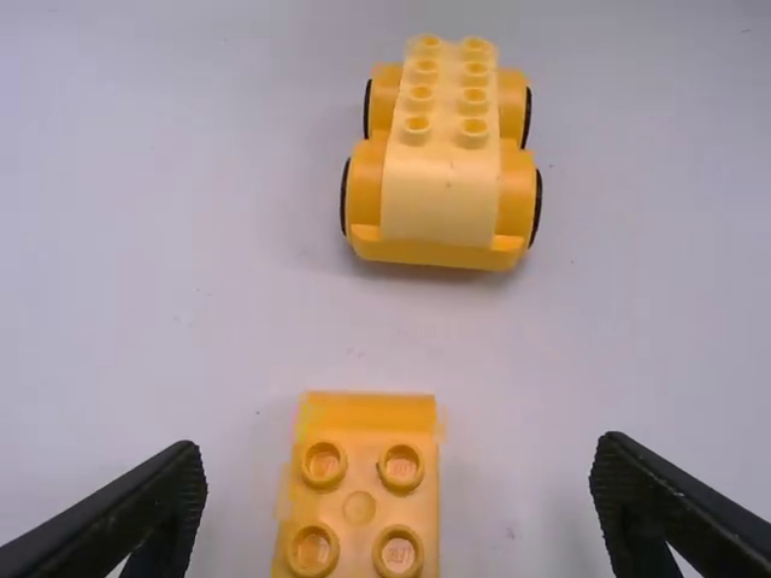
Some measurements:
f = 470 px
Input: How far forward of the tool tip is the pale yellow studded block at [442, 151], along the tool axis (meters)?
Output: 0.063 meters
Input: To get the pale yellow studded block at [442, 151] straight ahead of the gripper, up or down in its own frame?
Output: up
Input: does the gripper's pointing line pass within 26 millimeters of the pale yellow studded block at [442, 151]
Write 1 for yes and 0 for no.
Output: 0
